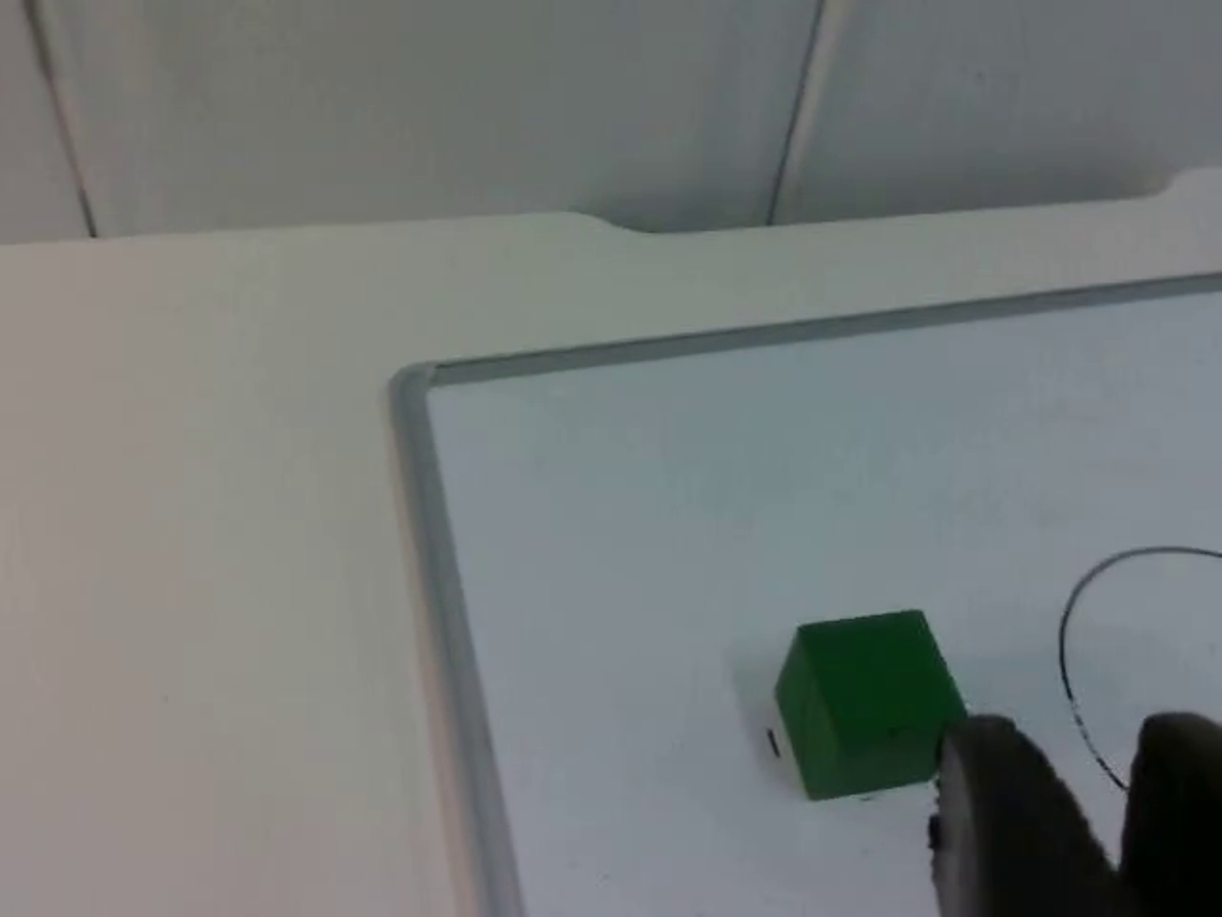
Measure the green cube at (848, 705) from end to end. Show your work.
Physical size ≈ 6.8 cm
Edges: (782, 718), (953, 686)
Size in the image = √((953 - 782)² + (718 - 686)²) = 174 px
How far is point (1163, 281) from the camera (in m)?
0.686
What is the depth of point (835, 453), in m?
0.566
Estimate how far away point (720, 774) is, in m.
0.446
